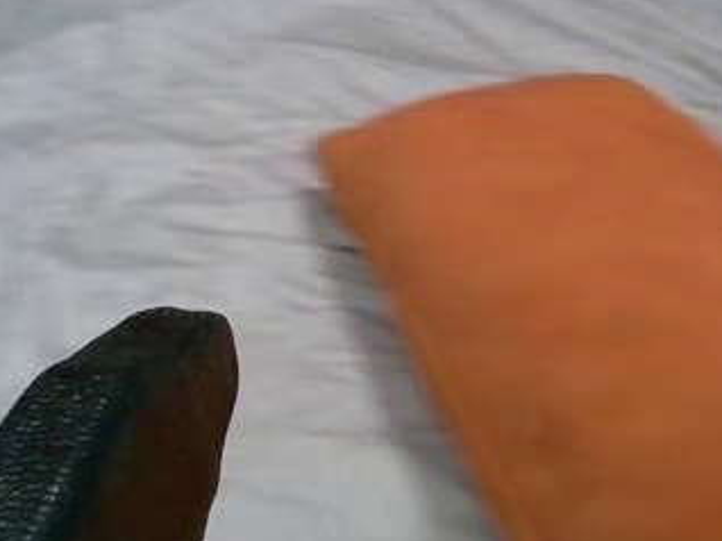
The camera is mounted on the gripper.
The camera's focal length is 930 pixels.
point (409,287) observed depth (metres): 0.46
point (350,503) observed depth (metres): 0.42
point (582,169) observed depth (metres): 0.47
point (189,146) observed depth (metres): 0.66
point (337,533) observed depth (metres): 0.41
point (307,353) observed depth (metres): 0.50
